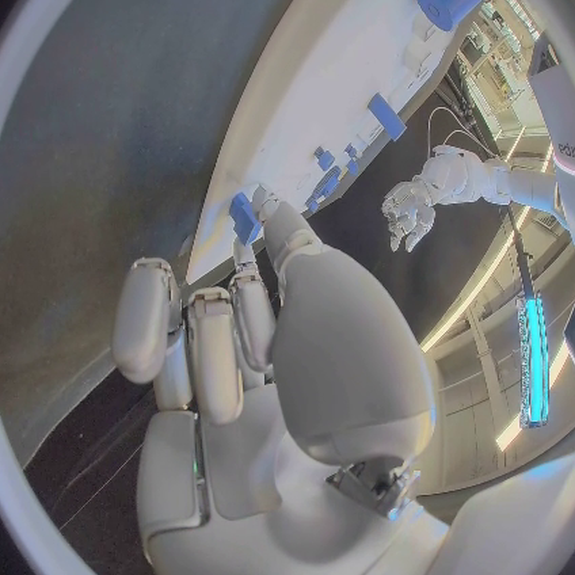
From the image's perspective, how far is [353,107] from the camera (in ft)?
0.374

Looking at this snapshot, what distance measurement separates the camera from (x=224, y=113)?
6.3 cm

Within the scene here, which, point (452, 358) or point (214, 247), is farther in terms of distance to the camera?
point (452, 358)

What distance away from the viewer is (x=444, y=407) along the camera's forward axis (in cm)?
183.4

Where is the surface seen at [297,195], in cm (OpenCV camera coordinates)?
(1.3, -9.7, 23.0)

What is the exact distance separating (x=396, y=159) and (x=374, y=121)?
638mm

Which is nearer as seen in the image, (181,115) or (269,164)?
(181,115)

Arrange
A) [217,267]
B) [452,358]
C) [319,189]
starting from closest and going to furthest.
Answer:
[217,267] → [319,189] → [452,358]

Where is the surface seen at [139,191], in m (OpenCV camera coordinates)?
(-0.064, -0.031, 0.058)

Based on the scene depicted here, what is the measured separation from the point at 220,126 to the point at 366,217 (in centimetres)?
106.7

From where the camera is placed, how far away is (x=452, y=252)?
0.930m

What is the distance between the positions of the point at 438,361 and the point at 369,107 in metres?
3.064

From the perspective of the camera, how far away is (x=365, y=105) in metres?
0.122

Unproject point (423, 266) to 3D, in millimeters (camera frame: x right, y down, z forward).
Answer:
(899, -100, 1000)

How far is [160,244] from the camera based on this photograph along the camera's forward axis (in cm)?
9.6

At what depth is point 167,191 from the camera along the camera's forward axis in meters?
0.073

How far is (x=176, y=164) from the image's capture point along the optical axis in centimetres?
6.6

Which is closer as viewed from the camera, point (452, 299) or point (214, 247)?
point (214, 247)

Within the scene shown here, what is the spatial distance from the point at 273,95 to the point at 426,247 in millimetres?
1282

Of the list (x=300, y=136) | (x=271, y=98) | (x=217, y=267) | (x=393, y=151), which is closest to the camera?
(x=271, y=98)

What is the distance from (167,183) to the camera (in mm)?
69

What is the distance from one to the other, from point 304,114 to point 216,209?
0.073 meters
